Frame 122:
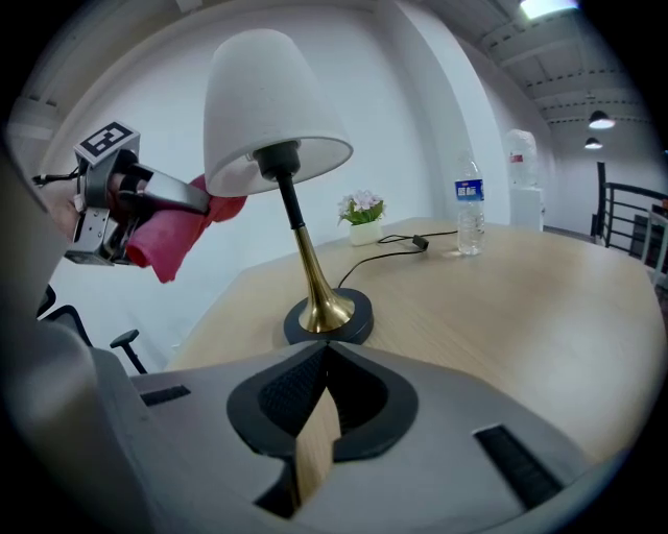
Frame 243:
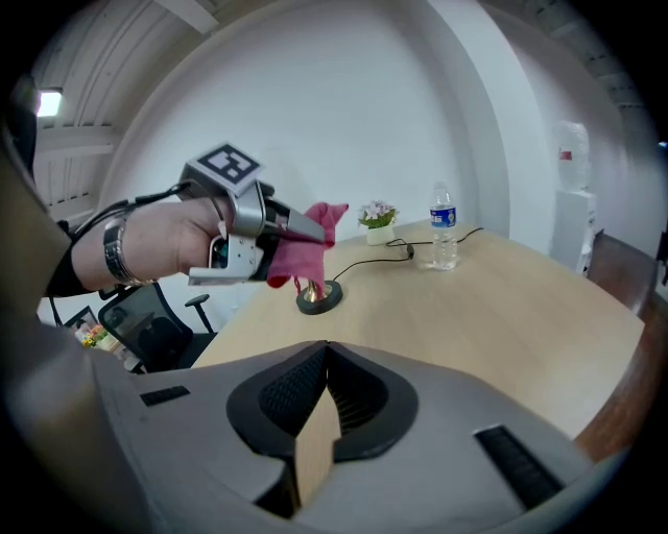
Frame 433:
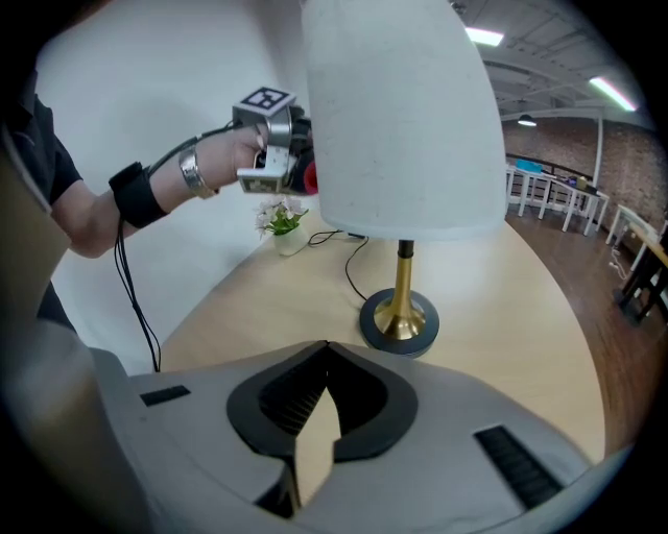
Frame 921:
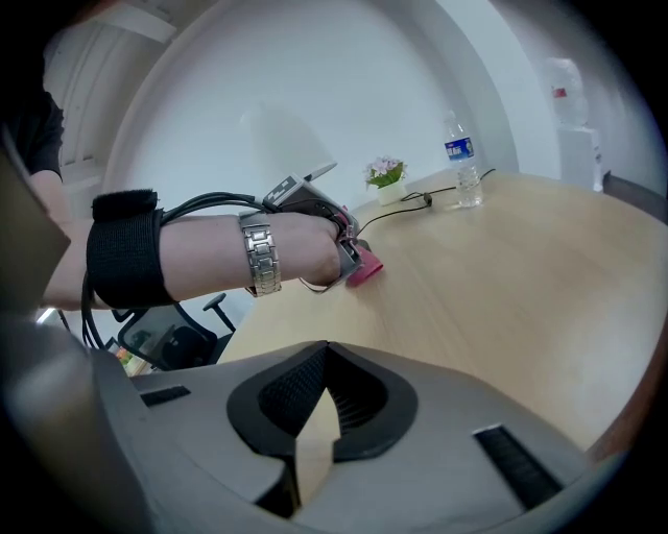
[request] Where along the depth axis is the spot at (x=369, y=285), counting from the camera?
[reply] 11 inches
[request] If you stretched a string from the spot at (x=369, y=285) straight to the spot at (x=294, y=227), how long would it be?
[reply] 7 inches
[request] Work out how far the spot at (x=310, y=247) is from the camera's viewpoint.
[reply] 6 inches
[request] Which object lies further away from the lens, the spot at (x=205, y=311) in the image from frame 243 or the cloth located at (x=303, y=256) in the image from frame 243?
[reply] The spot at (x=205, y=311) in the image from frame 243
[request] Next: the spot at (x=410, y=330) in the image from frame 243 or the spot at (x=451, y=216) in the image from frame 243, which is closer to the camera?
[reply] The spot at (x=410, y=330) in the image from frame 243
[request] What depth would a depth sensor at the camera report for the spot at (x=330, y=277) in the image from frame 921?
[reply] 7 inches
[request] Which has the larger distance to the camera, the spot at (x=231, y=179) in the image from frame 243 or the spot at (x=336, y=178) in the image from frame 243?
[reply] The spot at (x=336, y=178) in the image from frame 243
